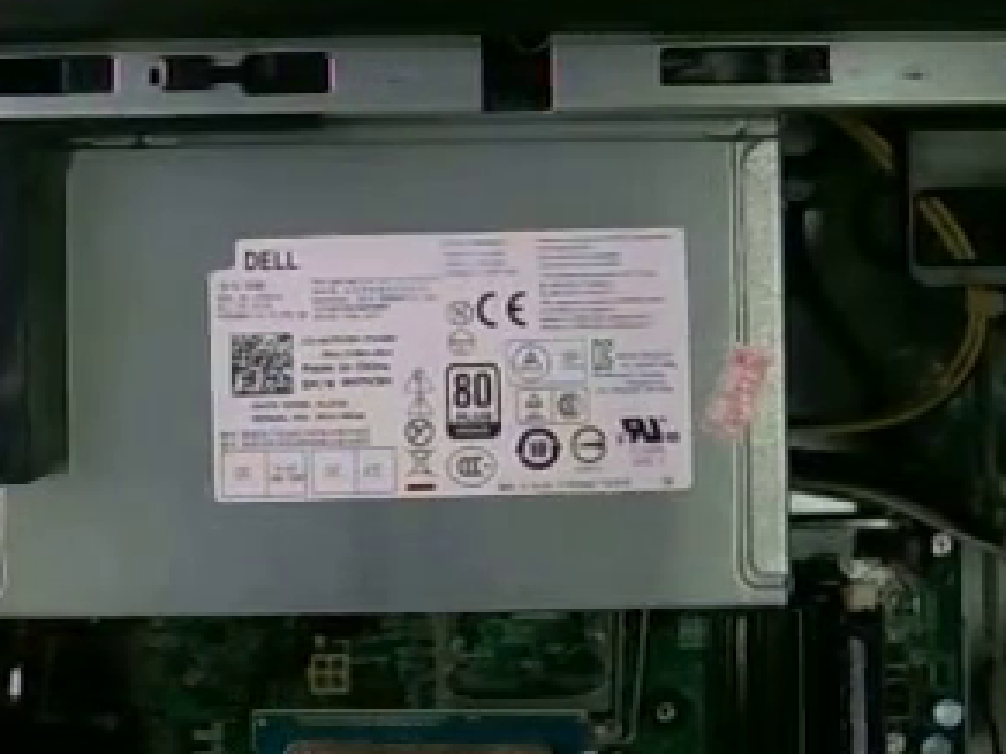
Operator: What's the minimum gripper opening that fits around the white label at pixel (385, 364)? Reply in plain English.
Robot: The physical width of the white label at pixel (385, 364) comes out to 4.2 centimeters.
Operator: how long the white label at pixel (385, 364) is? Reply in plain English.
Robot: Lengthwise, the white label at pixel (385, 364) comes in at around 7.7 centimeters.
